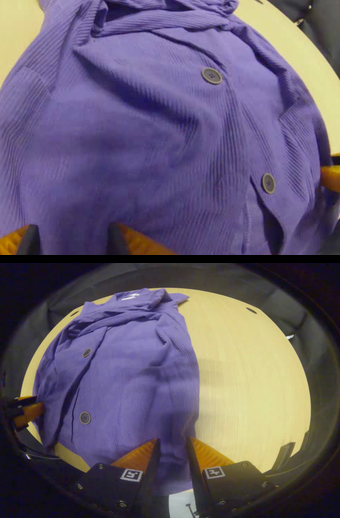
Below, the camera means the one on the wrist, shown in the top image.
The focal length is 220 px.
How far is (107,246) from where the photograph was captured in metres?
0.124

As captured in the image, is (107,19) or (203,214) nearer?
(203,214)

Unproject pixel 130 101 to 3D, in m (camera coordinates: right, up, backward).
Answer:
(-0.032, 0.024, -0.180)

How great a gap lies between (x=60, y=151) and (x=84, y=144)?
1.9 centimetres

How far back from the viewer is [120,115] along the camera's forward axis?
17.1 centimetres

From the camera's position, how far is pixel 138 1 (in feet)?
0.749

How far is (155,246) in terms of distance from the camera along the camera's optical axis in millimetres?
112

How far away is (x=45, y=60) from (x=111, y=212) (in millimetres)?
147

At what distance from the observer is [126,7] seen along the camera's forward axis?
230 millimetres

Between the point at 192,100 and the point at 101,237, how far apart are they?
0.479 ft

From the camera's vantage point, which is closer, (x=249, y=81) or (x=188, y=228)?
(x=188, y=228)

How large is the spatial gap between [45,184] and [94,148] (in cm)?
4.7

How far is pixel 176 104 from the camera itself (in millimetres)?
185

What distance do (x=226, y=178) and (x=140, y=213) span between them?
3.07 inches

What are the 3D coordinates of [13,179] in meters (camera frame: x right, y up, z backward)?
(-0.104, -0.042, -0.118)

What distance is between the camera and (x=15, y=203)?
0.370 ft

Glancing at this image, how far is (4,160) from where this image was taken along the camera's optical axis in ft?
0.385

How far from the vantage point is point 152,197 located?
154mm

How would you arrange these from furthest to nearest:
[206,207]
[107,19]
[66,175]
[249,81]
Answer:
[249,81], [107,19], [206,207], [66,175]

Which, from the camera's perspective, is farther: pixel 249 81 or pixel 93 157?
pixel 249 81

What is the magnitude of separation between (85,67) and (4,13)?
18.6 centimetres

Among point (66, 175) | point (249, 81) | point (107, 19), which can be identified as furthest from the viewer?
point (249, 81)

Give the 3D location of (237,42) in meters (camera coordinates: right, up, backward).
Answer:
(0.116, 0.140, -0.304)
